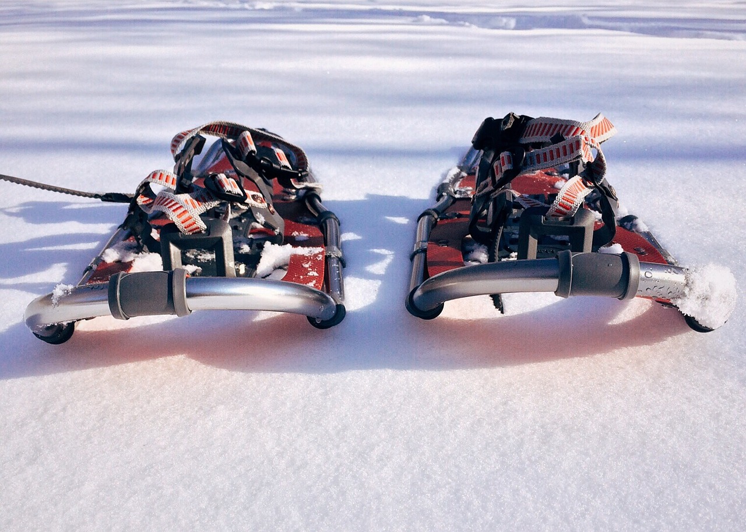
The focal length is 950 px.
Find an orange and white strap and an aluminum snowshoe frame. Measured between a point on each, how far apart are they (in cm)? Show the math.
Orange and white strap: at (567, 129), depth ≈ 71.2 cm
Aluminum snowshoe frame: at (213, 233), depth ≈ 67.7 cm
Gap in the image plane ≈ 27.2 cm
Depth gap = 71.2 - 67.7 = 3.5 cm
Total distance = sqrt(gap in the image plane^2 + depth gap^2) = sqrt(27.2^2 + 3.5^2) = 27.4 cm
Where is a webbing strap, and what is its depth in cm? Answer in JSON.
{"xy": [236, 134], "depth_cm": 81.8}
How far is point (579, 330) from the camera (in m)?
0.674
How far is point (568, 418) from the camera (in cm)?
59.6
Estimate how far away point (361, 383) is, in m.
0.631
